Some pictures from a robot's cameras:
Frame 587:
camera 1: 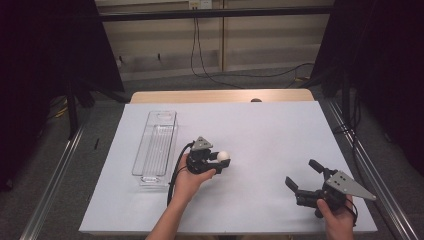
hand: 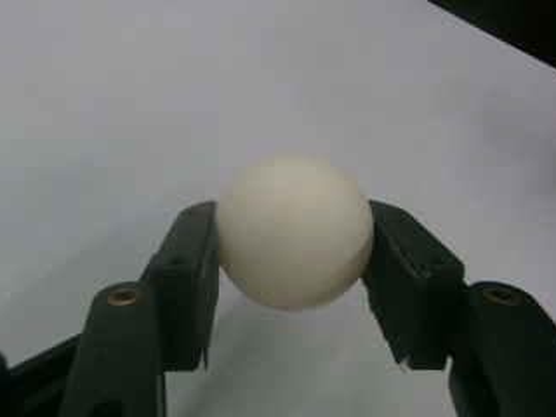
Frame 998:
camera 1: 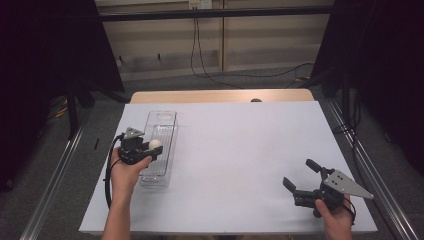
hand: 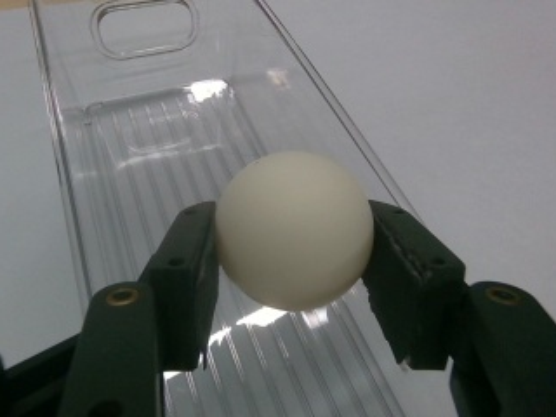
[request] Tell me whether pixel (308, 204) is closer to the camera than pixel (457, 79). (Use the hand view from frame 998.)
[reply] Yes
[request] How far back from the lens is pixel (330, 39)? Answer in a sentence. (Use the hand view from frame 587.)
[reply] That's 0.303 meters.
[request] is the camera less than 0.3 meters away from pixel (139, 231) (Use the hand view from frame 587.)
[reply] Yes
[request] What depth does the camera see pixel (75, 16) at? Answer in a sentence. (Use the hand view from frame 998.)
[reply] That's 0.267 meters.
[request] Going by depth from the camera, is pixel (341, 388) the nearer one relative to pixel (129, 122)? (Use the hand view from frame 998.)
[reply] Yes
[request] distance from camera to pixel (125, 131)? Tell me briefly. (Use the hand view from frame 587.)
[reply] 0.184 meters, roughly.
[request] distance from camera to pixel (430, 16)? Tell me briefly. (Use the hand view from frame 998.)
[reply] Approximately 0.327 meters.
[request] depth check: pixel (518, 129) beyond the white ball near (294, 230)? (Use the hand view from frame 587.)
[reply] Yes
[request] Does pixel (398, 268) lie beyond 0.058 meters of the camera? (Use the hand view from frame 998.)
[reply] Yes
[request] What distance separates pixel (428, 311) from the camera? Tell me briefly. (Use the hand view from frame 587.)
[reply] About 0.072 meters.
